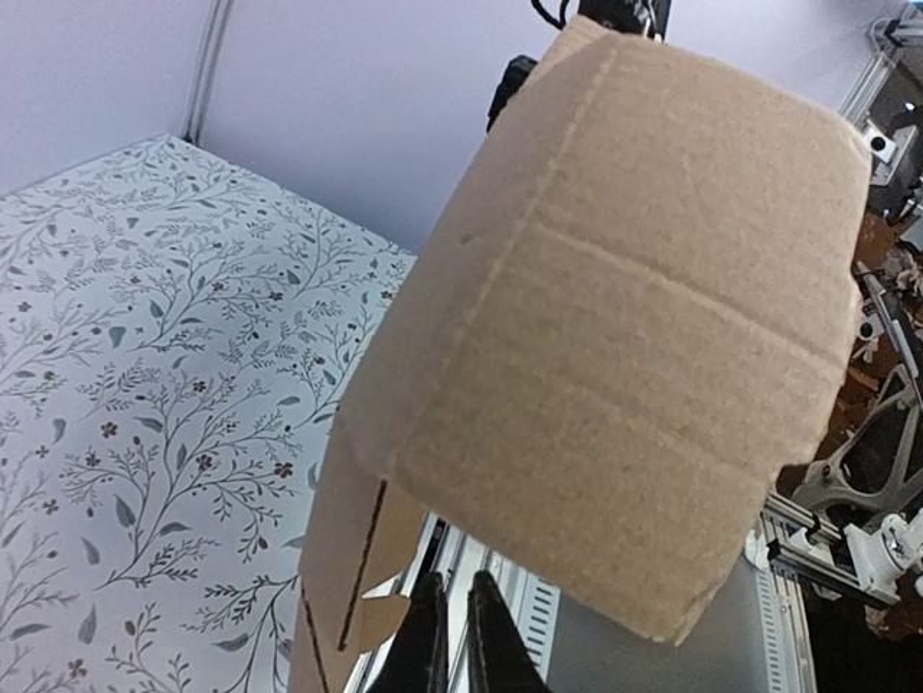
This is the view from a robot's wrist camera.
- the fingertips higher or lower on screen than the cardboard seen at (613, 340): Lower
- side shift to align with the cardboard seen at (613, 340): Right by 2 centimetres
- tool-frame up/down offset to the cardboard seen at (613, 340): Up by 6 centimetres
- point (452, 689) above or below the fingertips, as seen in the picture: Below
